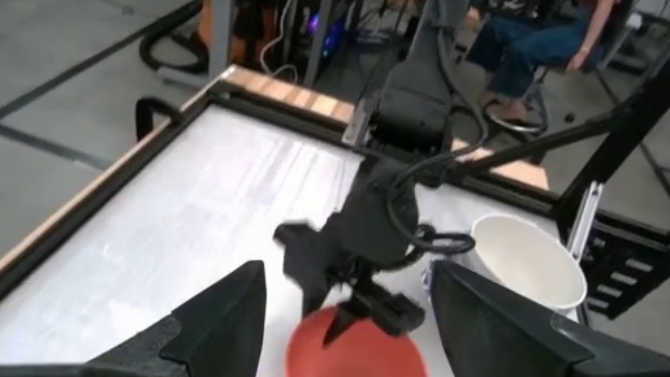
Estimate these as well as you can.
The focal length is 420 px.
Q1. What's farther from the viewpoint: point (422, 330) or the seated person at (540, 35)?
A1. The seated person at (540, 35)

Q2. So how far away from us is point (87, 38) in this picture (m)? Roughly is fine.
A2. Approx. 2.90 meters

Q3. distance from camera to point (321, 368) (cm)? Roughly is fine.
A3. Approx. 48 centimeters

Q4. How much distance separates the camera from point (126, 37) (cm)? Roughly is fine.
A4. Approx. 305 centimeters

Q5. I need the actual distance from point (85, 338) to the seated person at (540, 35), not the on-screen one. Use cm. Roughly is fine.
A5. Approx. 282 centimeters

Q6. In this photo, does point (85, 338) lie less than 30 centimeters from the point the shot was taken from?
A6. No

